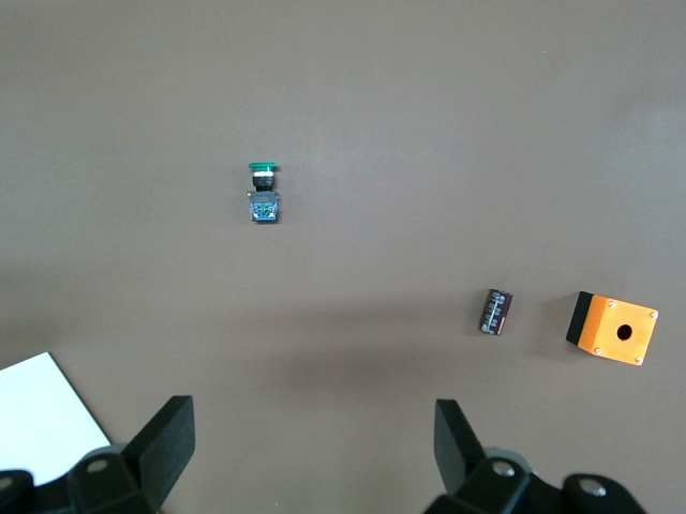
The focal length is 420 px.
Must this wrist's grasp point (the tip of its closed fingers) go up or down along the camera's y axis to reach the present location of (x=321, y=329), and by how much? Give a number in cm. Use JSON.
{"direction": "down", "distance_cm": 4.3}

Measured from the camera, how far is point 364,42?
21.91 inches

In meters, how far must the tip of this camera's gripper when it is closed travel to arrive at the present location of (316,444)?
0.51

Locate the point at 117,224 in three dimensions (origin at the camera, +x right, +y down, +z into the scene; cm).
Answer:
(-32.2, -4.8, 58.0)

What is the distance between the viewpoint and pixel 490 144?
1.891 ft

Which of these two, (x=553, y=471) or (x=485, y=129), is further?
(x=553, y=471)

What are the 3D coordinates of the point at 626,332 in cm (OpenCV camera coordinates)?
(38.6, 10.2, 56.5)

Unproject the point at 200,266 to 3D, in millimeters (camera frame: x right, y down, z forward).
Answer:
(-206, 11, 589)

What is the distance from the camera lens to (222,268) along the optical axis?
0.59 meters

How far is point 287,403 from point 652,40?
0.72 meters

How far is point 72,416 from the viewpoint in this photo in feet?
1.92

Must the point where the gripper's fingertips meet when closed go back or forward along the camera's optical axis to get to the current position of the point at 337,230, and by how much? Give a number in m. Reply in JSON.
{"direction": "forward", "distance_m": 0.423}

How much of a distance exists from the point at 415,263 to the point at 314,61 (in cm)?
31.1

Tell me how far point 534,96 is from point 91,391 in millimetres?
764

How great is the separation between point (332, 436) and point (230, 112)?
0.49 metres

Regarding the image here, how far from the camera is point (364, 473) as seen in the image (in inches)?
24.80

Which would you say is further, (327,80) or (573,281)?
(573,281)

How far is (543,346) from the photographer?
2.006 feet

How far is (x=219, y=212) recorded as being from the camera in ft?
1.91

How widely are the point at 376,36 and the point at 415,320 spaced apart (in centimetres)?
39.7

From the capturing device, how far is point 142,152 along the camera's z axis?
0.57m

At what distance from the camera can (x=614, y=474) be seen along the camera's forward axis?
0.64 m

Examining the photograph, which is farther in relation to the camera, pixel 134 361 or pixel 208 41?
pixel 134 361

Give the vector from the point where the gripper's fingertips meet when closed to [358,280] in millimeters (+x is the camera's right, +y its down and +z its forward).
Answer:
(29, -29, 432)

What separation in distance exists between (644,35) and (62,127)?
80.7 cm
